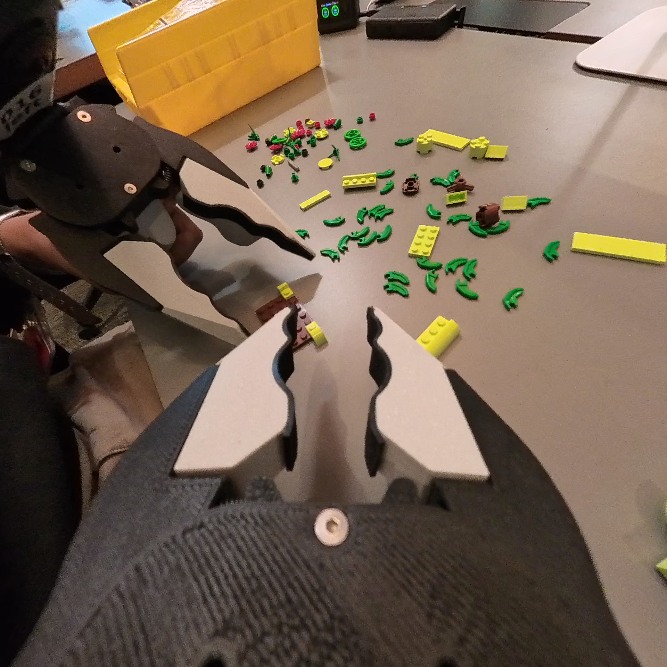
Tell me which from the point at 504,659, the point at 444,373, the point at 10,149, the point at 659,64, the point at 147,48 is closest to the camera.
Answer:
the point at 504,659

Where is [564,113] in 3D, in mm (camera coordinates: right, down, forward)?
(224, -213, 272)

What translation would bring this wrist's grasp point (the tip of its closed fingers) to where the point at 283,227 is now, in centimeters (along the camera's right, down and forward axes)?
(-3.6, -6.2, 4.9)

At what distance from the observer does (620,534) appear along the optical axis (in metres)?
0.119

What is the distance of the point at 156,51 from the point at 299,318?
389 mm

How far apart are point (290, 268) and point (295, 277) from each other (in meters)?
0.011

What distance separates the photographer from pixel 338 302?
0.686 ft

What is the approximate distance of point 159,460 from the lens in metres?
0.064

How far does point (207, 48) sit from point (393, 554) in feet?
1.735

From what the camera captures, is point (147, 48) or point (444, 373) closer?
point (444, 373)

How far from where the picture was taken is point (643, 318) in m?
0.162

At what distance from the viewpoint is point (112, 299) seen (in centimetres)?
134.1

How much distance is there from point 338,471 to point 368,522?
0.110 metres

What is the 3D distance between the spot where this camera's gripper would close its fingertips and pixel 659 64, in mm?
424

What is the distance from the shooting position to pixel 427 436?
0.231 feet

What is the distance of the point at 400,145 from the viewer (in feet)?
0.970

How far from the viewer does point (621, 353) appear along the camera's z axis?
15.5 cm

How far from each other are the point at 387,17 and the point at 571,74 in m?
0.306

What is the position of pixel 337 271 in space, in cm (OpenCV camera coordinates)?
(0.3, -5.0, 22.6)

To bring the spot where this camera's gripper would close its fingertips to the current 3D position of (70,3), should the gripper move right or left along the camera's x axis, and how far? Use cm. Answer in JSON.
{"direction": "left", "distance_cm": 91.9}

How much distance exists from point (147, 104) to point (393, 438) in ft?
1.632

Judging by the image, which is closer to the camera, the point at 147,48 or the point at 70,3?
the point at 147,48

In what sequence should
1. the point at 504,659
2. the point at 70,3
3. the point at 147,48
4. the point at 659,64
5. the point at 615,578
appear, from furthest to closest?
the point at 70,3
the point at 147,48
the point at 659,64
the point at 615,578
the point at 504,659

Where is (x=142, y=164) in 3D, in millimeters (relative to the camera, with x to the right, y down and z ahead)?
(-112, -99, 164)

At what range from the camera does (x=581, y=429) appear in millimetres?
141

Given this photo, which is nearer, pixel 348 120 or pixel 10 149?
pixel 10 149

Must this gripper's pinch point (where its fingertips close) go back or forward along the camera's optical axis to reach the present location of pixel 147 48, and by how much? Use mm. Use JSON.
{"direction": "forward", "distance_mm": 170}
